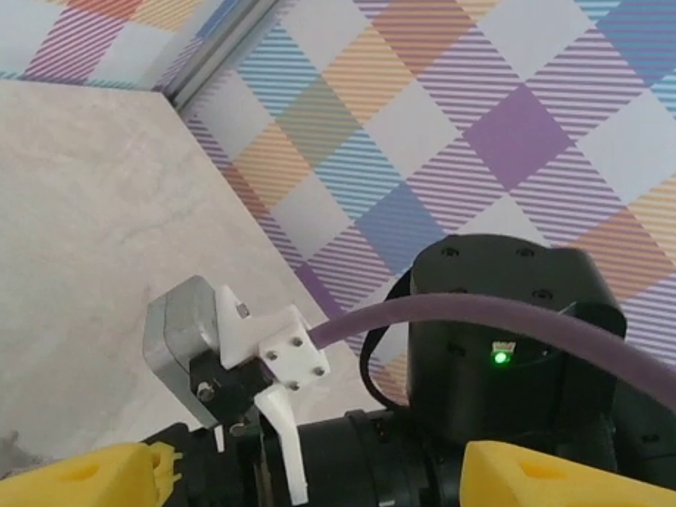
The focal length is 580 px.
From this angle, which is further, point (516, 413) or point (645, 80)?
point (645, 80)

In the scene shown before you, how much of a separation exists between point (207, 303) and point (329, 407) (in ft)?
1.421

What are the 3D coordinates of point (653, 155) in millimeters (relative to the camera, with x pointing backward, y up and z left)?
(-630, 105, -334)

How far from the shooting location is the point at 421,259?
0.216m

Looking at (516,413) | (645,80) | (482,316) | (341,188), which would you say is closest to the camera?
(482,316)

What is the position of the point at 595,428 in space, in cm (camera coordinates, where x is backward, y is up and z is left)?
(-21.1, -6.3, -9.2)

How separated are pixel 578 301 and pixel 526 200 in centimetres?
51.8

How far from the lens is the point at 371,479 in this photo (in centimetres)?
22.1

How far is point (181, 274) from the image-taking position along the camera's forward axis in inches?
21.70

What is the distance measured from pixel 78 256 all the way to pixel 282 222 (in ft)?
1.201

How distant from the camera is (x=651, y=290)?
0.655m

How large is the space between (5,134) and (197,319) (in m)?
0.403

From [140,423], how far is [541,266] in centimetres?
32.1

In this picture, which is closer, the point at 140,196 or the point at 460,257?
the point at 460,257

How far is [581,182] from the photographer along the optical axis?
660mm

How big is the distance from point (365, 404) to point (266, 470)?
460mm

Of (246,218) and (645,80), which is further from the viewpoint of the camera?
(246,218)

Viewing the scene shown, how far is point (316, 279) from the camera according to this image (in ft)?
2.614

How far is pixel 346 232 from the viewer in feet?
2.526

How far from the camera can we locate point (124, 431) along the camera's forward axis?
39.8 cm

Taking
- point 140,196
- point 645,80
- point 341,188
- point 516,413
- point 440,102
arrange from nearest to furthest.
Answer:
point 516,413
point 140,196
point 645,80
point 440,102
point 341,188

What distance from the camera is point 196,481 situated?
0.691ft

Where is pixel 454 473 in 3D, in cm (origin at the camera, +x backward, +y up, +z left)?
(-22.2, -8.4, -4.4)
